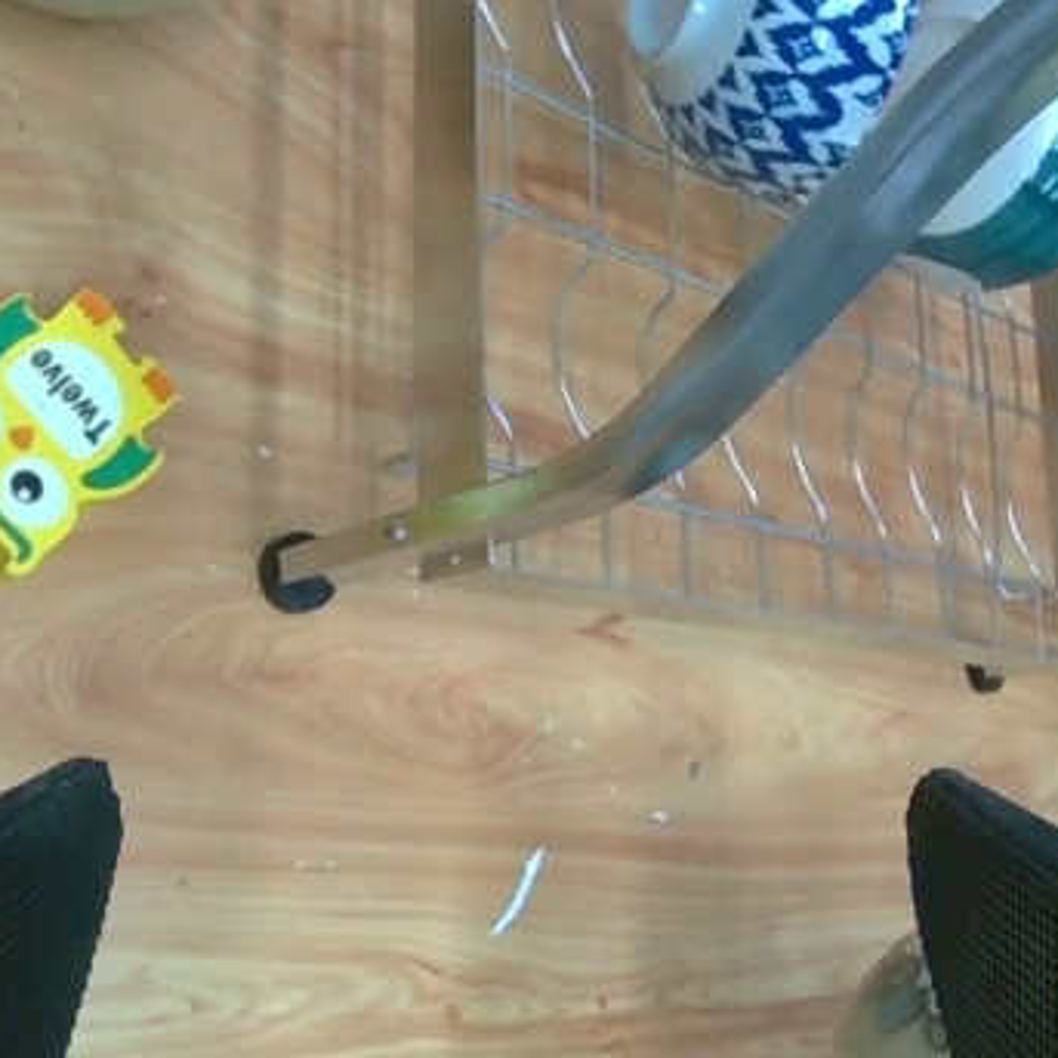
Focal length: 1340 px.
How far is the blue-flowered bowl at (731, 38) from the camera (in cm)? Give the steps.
True span ~ 8.8 cm
Endpoints: (630, 38), (908, 38)
Span in pixels = 908 - 630 = 278 px
Depth = focal length * true span / span in pixels = 1340 * 8.8 / 278 = 42.4 cm
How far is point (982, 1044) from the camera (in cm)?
12.4
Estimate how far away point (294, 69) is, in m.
0.412
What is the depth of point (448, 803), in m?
0.416
